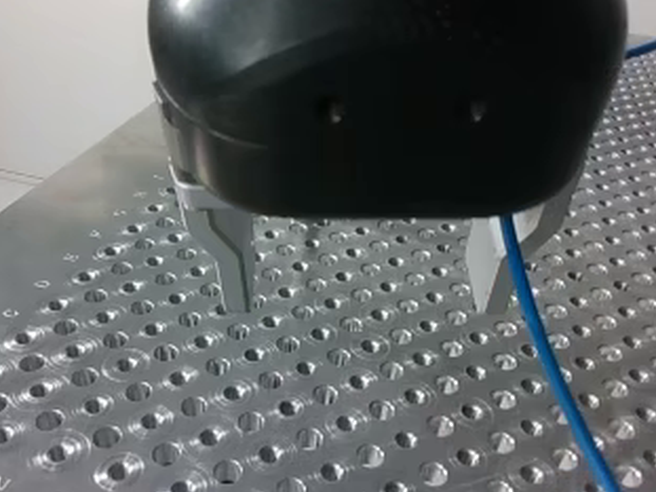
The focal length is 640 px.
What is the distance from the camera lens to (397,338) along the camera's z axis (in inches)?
9.98

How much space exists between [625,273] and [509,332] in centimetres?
7.9

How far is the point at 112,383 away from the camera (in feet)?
0.710

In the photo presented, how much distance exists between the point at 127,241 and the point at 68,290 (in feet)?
0.130

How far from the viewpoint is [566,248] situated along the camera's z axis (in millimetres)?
317

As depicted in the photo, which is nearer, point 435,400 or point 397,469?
point 397,469

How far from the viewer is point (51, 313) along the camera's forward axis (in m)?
0.243

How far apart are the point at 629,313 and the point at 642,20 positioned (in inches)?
37.71

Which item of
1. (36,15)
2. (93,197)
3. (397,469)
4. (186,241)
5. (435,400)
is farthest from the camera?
(36,15)

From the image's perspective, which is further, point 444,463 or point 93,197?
point 93,197

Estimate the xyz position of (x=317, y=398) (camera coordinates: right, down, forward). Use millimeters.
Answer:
(-4, 53, 222)

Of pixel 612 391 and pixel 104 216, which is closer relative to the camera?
pixel 612 391

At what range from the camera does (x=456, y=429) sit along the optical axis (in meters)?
0.214

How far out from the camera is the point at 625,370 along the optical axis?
0.247m

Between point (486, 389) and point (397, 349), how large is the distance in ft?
0.116

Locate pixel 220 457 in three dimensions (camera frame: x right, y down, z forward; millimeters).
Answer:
(-33, 65, 195)

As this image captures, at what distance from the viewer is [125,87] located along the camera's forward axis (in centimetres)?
140.0

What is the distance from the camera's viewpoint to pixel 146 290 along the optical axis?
0.850 ft

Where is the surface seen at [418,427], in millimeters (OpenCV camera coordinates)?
(30, 61, 213)

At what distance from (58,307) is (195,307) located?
52 mm

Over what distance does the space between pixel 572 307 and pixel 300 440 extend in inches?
5.50

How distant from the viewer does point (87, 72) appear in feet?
4.607

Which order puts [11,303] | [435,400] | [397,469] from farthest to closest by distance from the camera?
[11,303] > [435,400] > [397,469]
